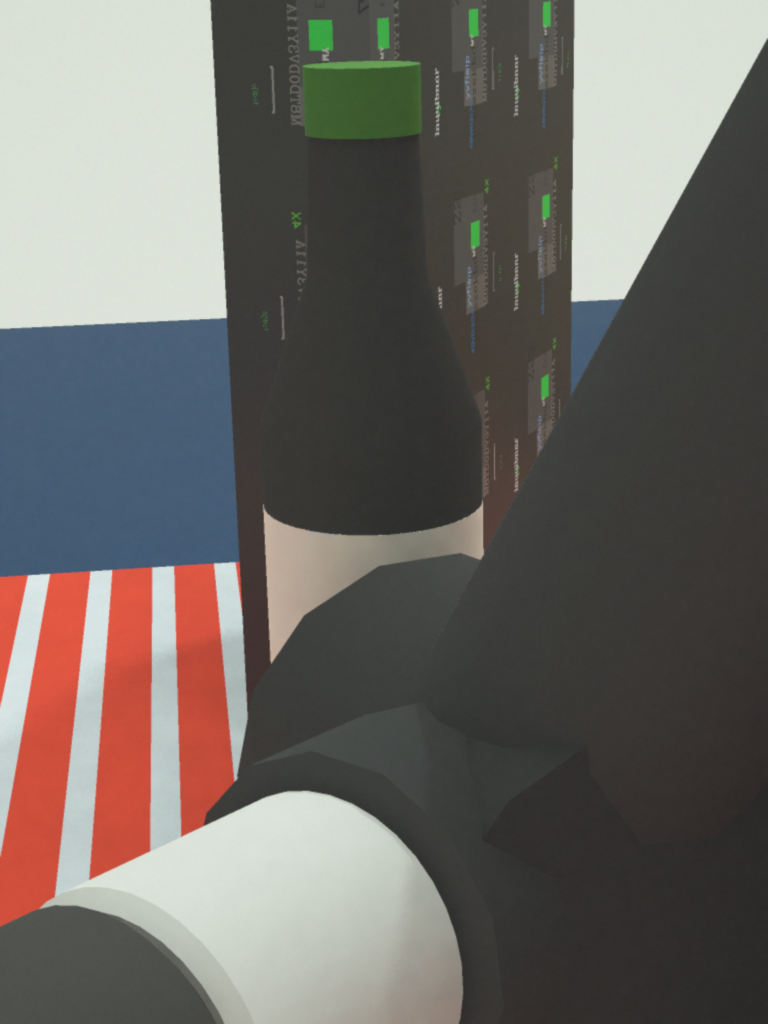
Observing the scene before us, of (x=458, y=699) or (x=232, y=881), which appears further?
(x=458, y=699)

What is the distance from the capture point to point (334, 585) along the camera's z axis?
45.2cm

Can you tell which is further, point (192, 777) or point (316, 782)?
point (192, 777)

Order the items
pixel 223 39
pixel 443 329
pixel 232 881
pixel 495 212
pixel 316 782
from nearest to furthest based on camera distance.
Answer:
1. pixel 232 881
2. pixel 316 782
3. pixel 443 329
4. pixel 223 39
5. pixel 495 212

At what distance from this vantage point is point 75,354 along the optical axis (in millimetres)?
4650

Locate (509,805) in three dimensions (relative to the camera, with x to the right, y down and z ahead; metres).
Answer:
(0.024, 0.055, 0.326)

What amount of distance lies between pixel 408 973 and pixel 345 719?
0.085 meters

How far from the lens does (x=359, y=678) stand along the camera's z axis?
387mm

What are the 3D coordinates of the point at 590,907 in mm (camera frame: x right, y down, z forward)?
(41, 78, 341)

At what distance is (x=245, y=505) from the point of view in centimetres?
57.5

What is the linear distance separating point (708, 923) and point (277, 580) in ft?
0.527

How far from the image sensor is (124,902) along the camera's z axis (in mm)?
287

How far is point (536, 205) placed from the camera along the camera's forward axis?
0.649 meters

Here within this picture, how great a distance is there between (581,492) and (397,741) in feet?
0.215

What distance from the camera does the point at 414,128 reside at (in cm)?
43.7

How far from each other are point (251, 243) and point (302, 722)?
0.202 m

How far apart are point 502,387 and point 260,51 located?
0.551ft

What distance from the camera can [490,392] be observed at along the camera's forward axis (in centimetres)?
62.8

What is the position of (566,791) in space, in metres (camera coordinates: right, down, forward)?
(0.035, 0.053, 0.331)

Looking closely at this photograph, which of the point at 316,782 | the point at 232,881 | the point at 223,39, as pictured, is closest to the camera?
the point at 232,881

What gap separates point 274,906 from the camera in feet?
0.964

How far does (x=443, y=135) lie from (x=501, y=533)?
254 mm

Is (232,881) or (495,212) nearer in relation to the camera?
(232,881)
